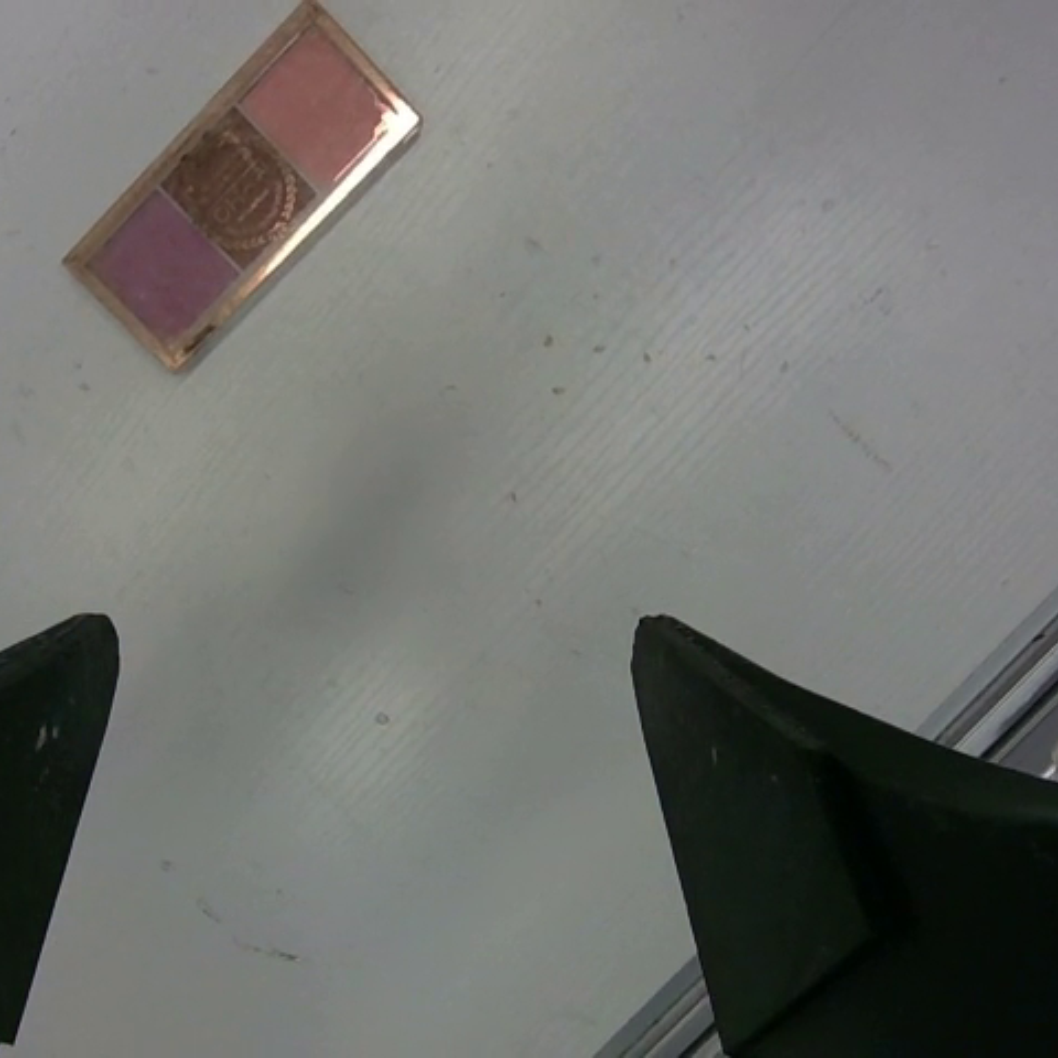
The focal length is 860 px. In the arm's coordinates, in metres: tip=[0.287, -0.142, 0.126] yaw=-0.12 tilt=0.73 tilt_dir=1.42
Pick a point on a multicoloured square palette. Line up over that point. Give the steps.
Multicoloured square palette: at (307, 122)
Going straight down, the gripper lands at: (379, 529)
Gap right in the image ≈ -0.020 m
Gap up in the image ≈ 0.122 m
Image right, in the arm's axes = (cos(yaw), sin(yaw)) = (cos(-0.12), sin(-0.12)) = (0.993, -0.120)
Image up, in the arm's axes = (-sin(yaw), cos(yaw)) = (0.120, 0.993)
Move = gap right × image right + gap up × image up = -0.020 × (0.993, -0.120) + 0.122 × (0.120, 0.993) = (-0.005, 0.124) m
Target = tip + move = (0.287, -0.142) + (-0.005, 0.124) = (0.282, -0.018) m
Distance to move = √((-0.005)² + 0.124²) = 0.124 m
Lined up before moving (within 0.02 m)? 0.124 ≥ 0.02, so no
